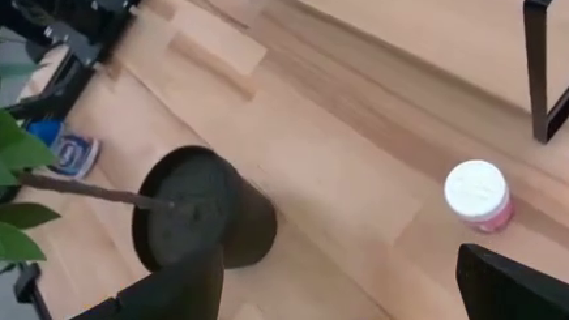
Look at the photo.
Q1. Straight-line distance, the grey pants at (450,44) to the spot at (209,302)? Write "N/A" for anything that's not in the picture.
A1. N/A

Q2. Check whether the camera can see a black plant pot.
A2. Yes.

Q3. I'm trying to tell which is farther from the camera, the white-capped pink bottle or the spot at (240,133). Write "N/A" for anything that's not in the picture.
A3. The more distant is the spot at (240,133).

